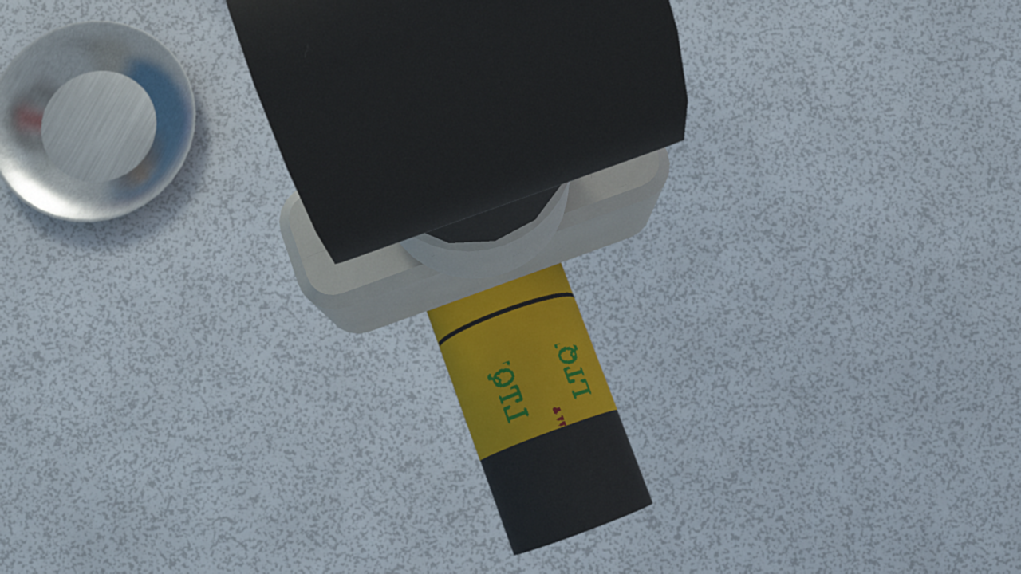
**what is distance of the plate located at <93, 121> to the camera
(Unit: centimetres) Digits only.**
85

**Say whether the surface at <81, 49> sits closer to the lens than the surface at <304, 155> does. (Y/N)**
N

**Has the surface at <873, 259> got more than 40 cm of space between it and the camera? (Y/N)**
Y

**quick q: the surface at <553, 5> farther from cam than the surface at <727, 524>? (Y/N)**
N

**distance camera the surface at <71, 108>
(Unit: centimetres) Digits only.**
85

**What's the camera depth reading for the surface at <146, 189>? (Unit: centimetres) Digits only.**
83

